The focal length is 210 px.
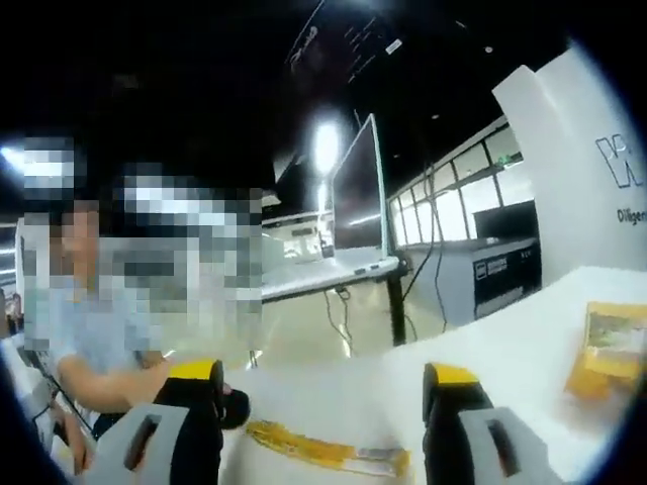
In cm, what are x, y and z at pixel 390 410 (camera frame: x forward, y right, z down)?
(17.1, 6.9, 14.8)

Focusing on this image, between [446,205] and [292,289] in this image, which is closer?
[292,289]

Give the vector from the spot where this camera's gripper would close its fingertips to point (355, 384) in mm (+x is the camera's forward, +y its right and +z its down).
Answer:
(105, 29, 93)

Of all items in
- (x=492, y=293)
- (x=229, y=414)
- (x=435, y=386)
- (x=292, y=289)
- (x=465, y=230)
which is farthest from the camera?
(x=465, y=230)

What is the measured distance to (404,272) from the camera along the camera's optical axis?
0.458 metres

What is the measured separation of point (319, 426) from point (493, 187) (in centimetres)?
378.4

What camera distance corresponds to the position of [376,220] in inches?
12.13

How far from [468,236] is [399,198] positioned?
218.2 cm

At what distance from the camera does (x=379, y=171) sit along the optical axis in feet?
0.927

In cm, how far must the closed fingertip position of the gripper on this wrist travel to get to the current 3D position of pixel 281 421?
13.0

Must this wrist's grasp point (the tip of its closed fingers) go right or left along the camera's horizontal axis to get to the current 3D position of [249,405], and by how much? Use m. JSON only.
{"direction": "left", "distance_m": 0.093}

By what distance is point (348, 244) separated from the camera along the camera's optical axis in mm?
458

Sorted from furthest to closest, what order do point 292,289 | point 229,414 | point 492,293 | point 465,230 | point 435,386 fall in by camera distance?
point 465,230 > point 492,293 > point 292,289 > point 229,414 > point 435,386

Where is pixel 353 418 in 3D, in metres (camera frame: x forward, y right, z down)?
(0.171, 0.031, 0.153)

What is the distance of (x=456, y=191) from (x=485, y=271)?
2.564 m

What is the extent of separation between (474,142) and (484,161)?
14.74 inches

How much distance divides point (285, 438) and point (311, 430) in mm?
27

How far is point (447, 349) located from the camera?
0.851 feet

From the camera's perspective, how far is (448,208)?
361.8 cm

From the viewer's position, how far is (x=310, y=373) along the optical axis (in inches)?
10.88

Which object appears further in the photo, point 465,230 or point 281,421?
point 465,230

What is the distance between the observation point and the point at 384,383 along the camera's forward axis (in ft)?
0.730

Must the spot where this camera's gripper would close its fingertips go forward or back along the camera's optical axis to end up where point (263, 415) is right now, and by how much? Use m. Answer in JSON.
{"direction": "forward", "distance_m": 0.060}

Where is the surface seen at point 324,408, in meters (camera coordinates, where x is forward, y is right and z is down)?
(0.195, 0.002, 0.157)

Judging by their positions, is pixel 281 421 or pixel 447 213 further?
pixel 447 213

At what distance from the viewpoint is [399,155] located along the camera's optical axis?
3350 mm

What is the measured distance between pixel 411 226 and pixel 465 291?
11.199ft
